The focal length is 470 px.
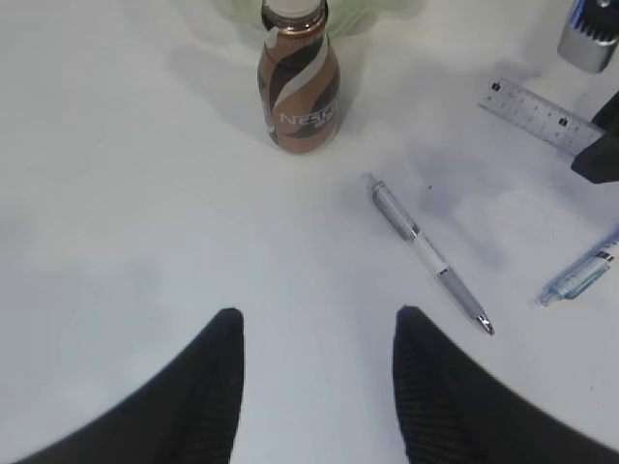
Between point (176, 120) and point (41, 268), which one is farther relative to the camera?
point (176, 120)

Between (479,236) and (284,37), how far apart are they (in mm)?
210

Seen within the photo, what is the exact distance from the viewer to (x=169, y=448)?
0.210 feet

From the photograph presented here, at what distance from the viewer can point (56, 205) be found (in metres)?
0.38

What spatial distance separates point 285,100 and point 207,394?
0.25m

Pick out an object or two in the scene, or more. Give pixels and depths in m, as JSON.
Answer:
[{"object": "coffee bottle", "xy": [297, 81], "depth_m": 0.295}, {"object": "silver pen", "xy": [427, 253], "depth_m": 0.356}]

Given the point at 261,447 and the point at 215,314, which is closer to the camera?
the point at 261,447

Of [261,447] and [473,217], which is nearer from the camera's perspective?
[261,447]

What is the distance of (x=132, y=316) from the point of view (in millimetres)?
351

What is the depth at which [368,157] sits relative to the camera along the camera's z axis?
15.27 inches

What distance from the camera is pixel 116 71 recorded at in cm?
41.3

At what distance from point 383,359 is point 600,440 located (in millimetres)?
153

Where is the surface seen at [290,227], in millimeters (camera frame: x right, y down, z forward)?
(-16, 9, 370)

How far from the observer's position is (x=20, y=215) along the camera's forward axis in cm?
37.6

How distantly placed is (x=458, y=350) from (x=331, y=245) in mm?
269

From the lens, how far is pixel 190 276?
1.180ft

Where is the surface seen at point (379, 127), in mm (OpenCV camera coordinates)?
(57, -74, 396)

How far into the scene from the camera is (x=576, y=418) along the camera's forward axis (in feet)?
1.07
